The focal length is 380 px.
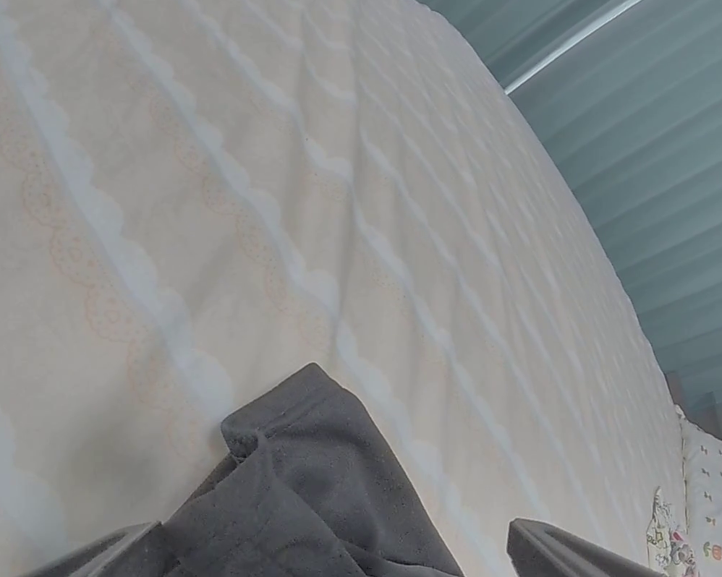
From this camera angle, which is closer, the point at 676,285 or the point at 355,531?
the point at 355,531

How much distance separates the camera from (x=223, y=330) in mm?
151

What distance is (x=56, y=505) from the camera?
0.081m

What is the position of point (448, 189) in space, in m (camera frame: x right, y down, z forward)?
(0.088, -0.101, 0.378)

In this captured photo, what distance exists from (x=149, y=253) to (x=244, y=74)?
17.2 cm

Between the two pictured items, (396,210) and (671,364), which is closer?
(396,210)

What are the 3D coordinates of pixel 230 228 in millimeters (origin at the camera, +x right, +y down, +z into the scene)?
(-63, -30, 177)

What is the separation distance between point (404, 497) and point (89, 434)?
0.136 metres

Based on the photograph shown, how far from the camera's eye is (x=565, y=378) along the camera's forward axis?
39.5 cm

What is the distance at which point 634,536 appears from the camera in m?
0.406

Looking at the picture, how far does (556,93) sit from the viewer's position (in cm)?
127.5

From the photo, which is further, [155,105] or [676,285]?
[676,285]

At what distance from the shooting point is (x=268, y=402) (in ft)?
0.463

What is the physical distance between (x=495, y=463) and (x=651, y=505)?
59.0 cm

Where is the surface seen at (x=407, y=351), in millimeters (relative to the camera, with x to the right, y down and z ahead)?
(29, 38, 225)

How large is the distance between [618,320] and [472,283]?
2.336 ft

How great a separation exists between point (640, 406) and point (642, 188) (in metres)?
0.974

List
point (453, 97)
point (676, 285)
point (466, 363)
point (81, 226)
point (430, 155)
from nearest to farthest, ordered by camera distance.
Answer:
1. point (81, 226)
2. point (466, 363)
3. point (430, 155)
4. point (453, 97)
5. point (676, 285)

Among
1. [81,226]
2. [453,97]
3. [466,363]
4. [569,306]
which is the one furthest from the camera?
[453,97]

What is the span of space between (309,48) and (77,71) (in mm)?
226

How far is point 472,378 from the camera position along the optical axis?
0.263 metres

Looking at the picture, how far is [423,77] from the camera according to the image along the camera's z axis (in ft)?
1.735

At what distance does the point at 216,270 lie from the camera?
0.531 feet
